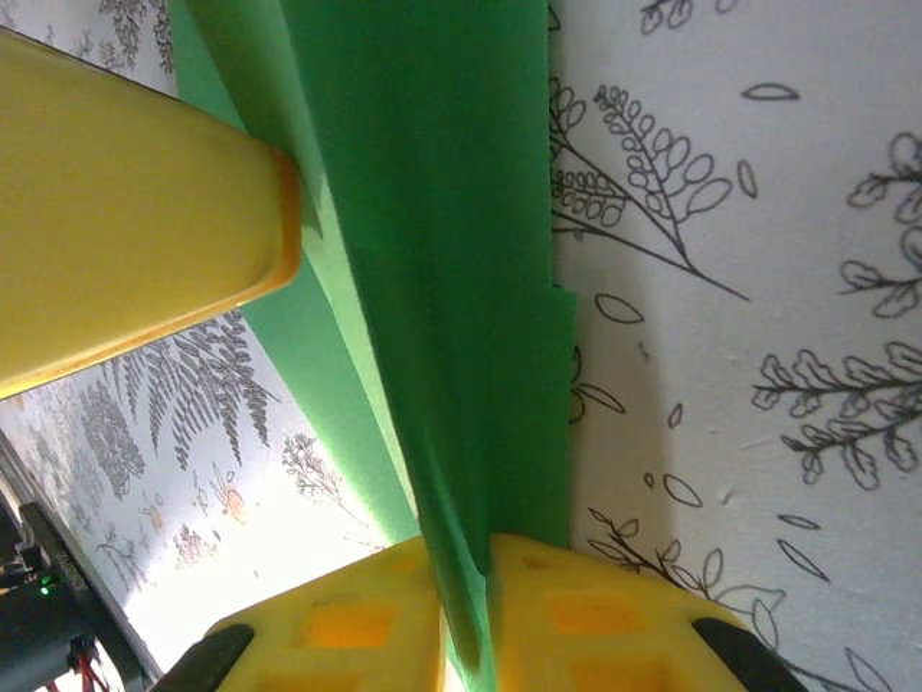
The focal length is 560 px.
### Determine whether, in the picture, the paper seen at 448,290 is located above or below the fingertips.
above

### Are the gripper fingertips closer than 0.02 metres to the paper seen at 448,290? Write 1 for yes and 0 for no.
0

